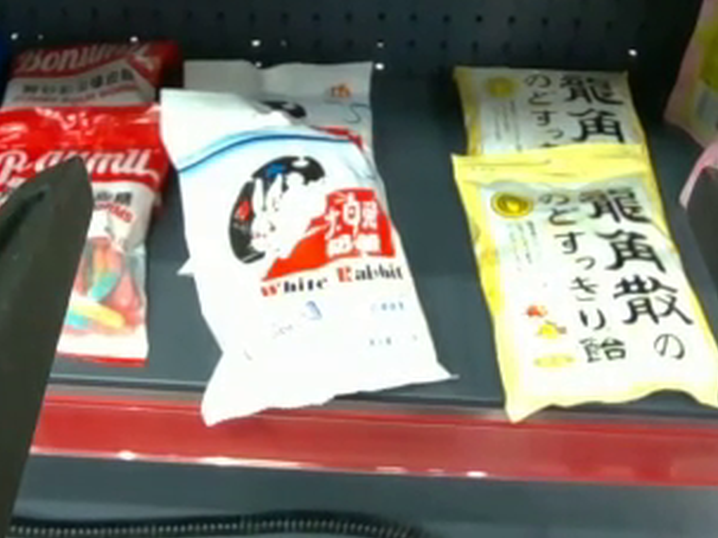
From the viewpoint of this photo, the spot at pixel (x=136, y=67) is 20.6 in away.
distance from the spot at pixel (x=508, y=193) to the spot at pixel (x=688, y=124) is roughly 6.1 in
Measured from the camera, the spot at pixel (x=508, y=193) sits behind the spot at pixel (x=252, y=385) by 3.5 in.
